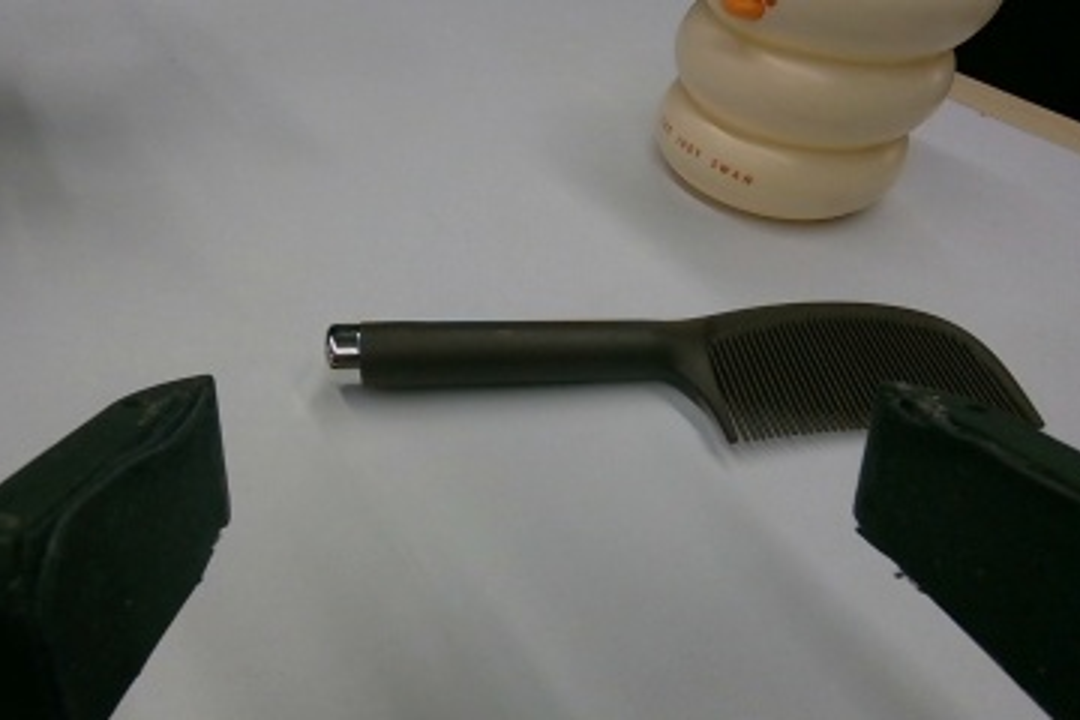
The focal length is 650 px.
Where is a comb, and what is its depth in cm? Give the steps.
Position in the image: (556, 352)
Opposite edges: (389, 389), (1001, 363)
Size in the image = sqrt((1001 - 389)^2 + (389 - 363)^2) = 613 px
Real size: about 19.6 cm
Distance = focal length * real size / size in the image = 650 * 19.6 / 613 = 20.8 cm
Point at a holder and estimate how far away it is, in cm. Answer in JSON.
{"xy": [811, 121], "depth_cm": 22.8}
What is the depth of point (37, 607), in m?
0.053
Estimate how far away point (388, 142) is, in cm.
29.8
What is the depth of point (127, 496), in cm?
6.4
